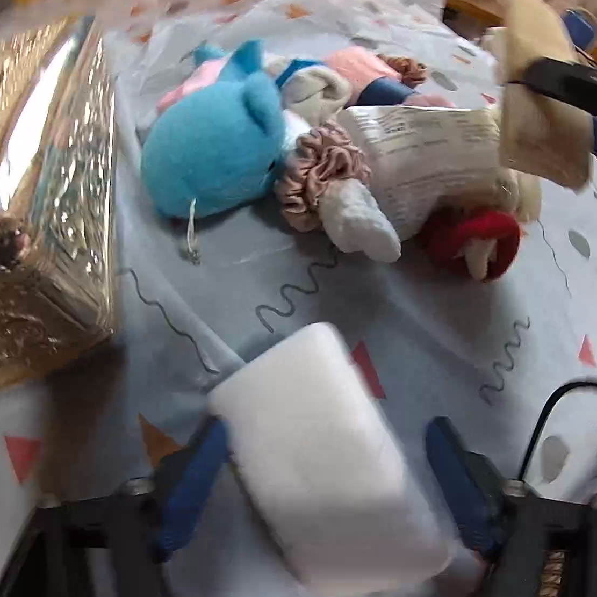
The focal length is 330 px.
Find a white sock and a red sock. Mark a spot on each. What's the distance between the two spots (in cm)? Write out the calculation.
White sock: pixel (363, 219), depth ≈ 13.3 cm
Red sock: pixel (473, 235), depth ≈ 14.7 cm
Difference across the image ≈ 5.7 cm
Depth difference = 14.7 - 13.3 = 1.4 cm
Total distance = √(difference across the image² + depth difference²) = √(5.7² + 1.4²) = 5.9 cm
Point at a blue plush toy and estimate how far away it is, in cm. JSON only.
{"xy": [215, 155], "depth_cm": 11.2}
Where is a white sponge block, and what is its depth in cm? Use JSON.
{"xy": [328, 472], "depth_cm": 10.6}
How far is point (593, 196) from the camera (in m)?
0.271
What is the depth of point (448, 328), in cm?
17.1
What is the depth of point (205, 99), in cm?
10.6
